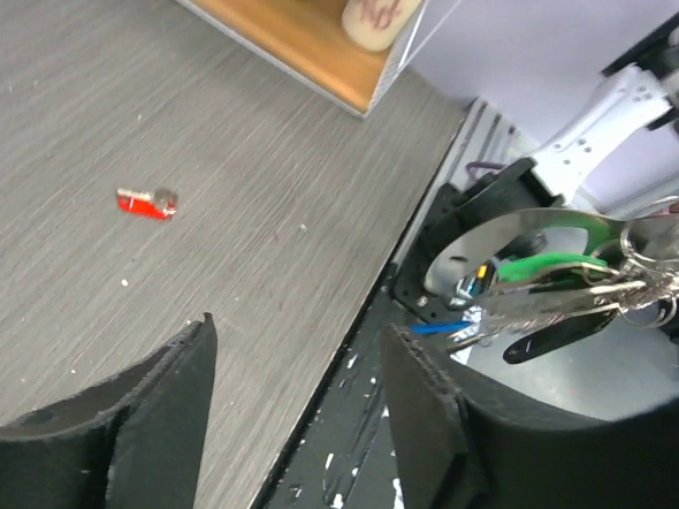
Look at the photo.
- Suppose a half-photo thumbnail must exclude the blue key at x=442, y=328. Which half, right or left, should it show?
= left
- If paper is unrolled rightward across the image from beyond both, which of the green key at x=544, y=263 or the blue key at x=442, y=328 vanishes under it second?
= the green key
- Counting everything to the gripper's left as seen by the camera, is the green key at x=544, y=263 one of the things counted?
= no
